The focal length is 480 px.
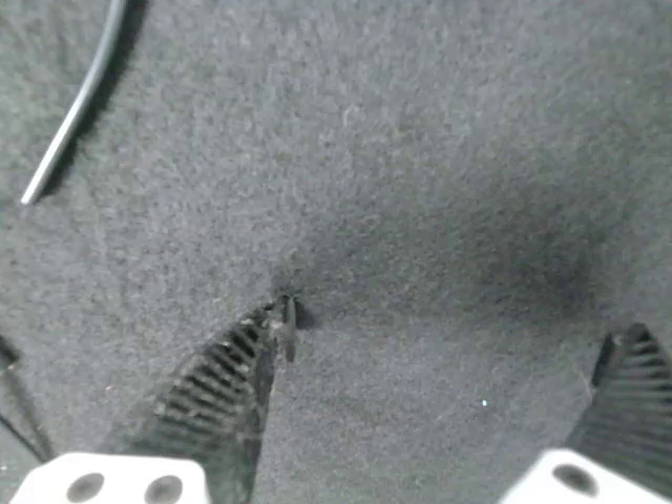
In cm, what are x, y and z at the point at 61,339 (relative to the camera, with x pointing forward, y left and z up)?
(12.2, 6.9, -2.4)

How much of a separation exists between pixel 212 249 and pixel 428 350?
5.8 centimetres

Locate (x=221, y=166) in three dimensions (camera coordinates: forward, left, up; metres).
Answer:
(0.099, 0.023, 0.016)

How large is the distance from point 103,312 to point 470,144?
94 millimetres

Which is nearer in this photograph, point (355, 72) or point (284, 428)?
point (355, 72)

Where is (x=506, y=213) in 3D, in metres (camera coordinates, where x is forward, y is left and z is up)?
(0.102, -0.038, 0.007)

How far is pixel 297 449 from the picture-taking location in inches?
5.40

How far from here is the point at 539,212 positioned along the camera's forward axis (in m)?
0.101

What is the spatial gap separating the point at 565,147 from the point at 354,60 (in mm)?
45

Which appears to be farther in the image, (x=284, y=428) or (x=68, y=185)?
(x=284, y=428)

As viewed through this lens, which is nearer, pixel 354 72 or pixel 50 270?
pixel 354 72

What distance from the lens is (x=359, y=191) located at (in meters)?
0.101

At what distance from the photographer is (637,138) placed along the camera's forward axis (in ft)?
0.305

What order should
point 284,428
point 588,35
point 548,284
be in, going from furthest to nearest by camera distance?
1. point 284,428
2. point 548,284
3. point 588,35

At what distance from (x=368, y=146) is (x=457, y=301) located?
4.3cm

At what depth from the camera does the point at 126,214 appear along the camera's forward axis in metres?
0.106

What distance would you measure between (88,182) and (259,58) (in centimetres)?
4.6

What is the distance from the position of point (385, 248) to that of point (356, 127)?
0.028 meters

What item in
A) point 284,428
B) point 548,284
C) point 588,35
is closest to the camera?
point 588,35

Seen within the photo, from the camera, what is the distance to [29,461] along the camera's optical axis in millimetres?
144

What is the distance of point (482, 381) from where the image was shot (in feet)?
0.404

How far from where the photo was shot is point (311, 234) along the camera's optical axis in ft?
0.348

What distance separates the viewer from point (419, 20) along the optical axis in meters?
0.085
